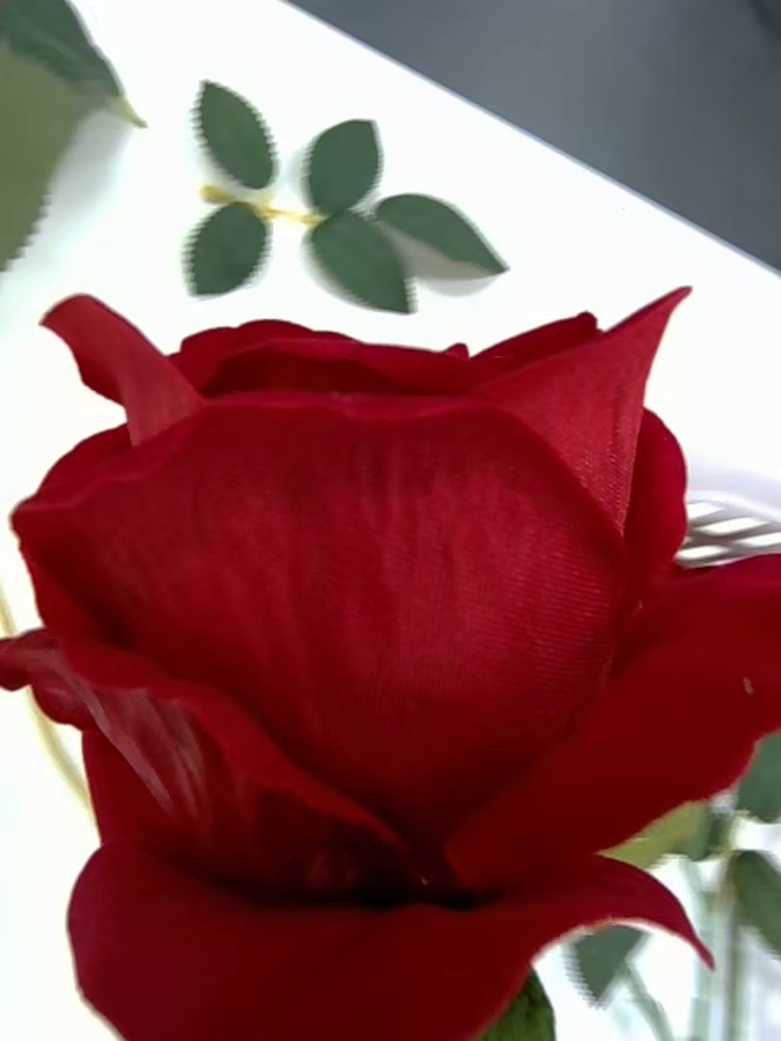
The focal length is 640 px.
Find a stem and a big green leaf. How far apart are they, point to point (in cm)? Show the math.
Stem: pixel (641, 996), depth ≈ 30.0 cm
Big green leaf: pixel (353, 254), depth ≈ 29.0 cm
Offset in the image plane ≈ 37.3 cm
Depth offset = 30.0 - 29.0 = 1.0 cm
Straight-line distance = √(offset in the image plane² + depth offset²) = √(37.3² + 1.0²) = 37.3 cm
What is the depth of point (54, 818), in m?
0.227
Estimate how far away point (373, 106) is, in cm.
31.0
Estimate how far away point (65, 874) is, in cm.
22.7
